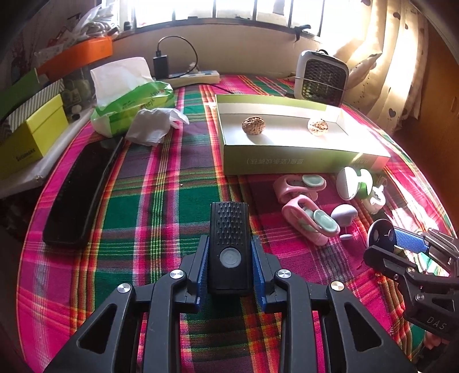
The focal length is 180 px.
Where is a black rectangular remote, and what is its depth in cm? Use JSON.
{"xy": [229, 244], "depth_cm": 10.5}
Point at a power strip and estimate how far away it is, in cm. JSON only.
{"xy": [195, 78], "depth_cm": 37.2}
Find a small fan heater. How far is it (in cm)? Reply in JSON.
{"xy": [321, 76], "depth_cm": 26.5}
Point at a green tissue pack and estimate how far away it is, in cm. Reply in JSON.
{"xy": [135, 100], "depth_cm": 22.4}
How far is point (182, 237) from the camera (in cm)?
13.0
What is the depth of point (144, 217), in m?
0.140
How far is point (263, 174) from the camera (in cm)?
17.6
